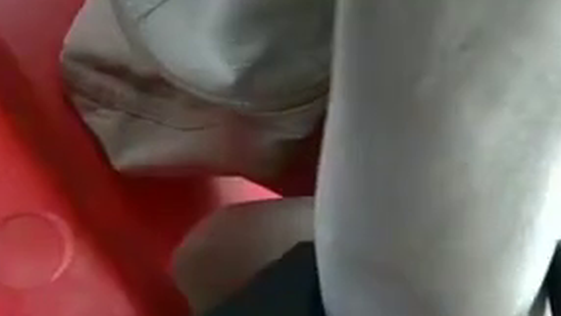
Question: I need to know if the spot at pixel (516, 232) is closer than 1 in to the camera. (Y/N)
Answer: N

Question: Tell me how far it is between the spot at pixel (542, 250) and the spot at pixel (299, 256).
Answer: 1.4 in

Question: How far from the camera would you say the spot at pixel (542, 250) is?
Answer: 3.5 in

